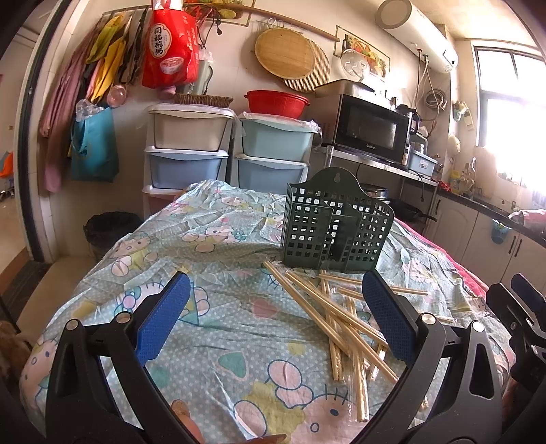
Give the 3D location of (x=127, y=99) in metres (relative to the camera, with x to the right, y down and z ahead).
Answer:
(-0.735, -0.597, 0.749)

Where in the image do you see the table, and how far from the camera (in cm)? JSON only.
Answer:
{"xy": [191, 246], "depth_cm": 33.0}

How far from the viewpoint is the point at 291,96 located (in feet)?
2.521

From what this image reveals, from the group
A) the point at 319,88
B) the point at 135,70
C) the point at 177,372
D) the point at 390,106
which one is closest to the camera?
the point at 177,372

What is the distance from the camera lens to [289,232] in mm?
306

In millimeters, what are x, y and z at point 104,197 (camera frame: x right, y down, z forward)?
(-917, -108, 880)

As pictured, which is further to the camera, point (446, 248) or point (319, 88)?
point (446, 248)

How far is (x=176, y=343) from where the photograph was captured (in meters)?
0.157

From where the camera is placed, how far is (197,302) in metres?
0.216

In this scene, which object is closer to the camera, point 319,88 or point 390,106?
point 319,88

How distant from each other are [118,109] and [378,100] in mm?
1705

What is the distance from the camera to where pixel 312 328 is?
205mm

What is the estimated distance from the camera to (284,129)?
30.24 inches

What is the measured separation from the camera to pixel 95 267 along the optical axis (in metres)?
0.218

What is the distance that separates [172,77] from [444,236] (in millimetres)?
2026

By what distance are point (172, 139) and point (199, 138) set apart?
0.108 m

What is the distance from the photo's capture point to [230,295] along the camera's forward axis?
239mm

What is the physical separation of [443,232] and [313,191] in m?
1.569
